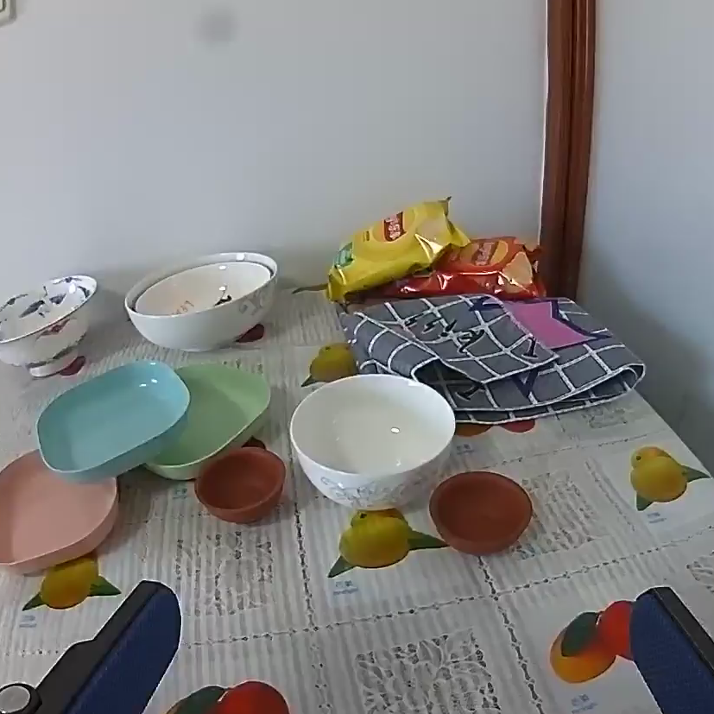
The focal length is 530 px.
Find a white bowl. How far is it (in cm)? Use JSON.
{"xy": [373, 438], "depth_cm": 43.5}
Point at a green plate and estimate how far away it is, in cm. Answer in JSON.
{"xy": [229, 399], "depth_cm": 51.1}
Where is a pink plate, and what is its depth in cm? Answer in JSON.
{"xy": [41, 520], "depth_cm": 38.3}
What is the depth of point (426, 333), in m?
0.541
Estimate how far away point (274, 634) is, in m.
0.319
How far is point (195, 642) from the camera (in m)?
0.311
